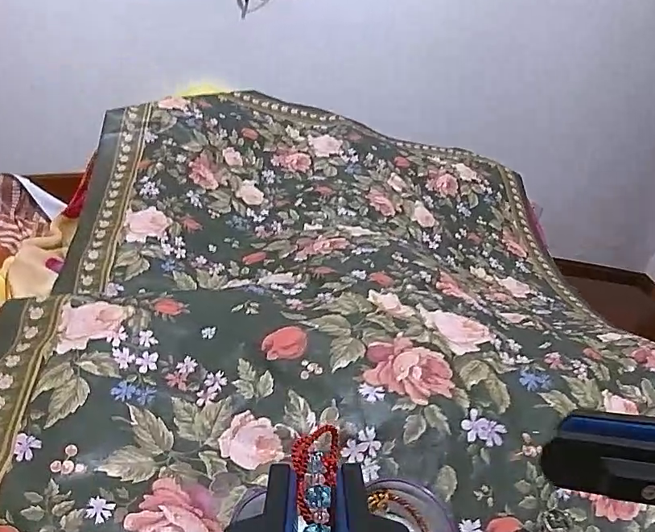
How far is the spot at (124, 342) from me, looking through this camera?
Roughly 28.8 centimetres.
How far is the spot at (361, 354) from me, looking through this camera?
Roughly 29.8 centimetres.
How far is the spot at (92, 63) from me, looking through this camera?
Roughly 128.6 centimetres.
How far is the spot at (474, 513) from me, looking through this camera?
Roughly 23.6 centimetres.
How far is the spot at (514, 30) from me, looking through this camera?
Roughly 146.8 centimetres.
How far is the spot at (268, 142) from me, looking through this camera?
Roughly 76.3 centimetres.
